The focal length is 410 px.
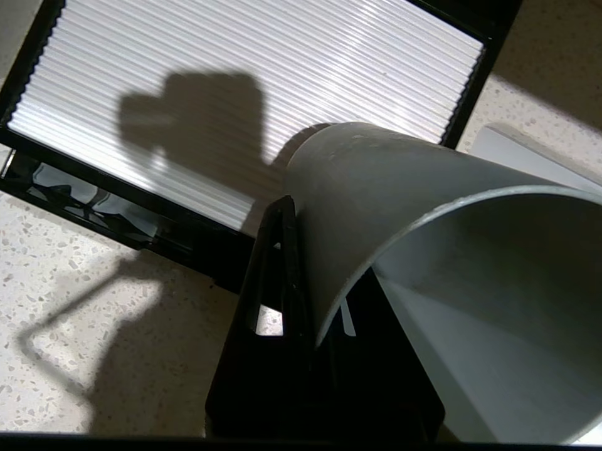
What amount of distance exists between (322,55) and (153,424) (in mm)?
250

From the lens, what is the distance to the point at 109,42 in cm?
18.8

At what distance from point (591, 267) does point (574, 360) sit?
27 millimetres

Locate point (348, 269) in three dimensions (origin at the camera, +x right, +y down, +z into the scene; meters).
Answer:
(0.010, 0.009, 0.085)

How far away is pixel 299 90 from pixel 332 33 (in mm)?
33

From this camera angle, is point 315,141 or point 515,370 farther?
point 315,141

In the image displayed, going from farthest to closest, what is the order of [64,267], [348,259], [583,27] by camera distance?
[583,27]
[64,267]
[348,259]

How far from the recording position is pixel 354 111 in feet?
0.684

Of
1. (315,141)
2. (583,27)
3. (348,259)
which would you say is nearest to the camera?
(348,259)

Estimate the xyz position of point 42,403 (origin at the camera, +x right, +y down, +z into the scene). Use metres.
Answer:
(-0.168, 0.116, 0.249)

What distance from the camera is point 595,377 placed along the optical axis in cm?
11.6

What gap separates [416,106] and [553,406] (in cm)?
14.7

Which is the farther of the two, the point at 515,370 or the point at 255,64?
the point at 255,64

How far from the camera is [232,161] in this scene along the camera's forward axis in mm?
200

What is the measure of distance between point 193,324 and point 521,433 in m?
0.198

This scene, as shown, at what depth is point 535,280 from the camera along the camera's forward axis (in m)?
0.138

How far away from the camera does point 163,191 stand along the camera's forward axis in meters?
0.194

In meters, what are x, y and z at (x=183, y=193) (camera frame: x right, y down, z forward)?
(-0.058, -0.016, 0.196)

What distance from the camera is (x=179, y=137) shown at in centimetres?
19.5

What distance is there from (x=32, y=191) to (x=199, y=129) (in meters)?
0.092

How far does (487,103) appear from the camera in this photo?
11.58 inches

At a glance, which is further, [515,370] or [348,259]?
[515,370]

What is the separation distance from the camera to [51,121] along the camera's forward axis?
0.184 metres
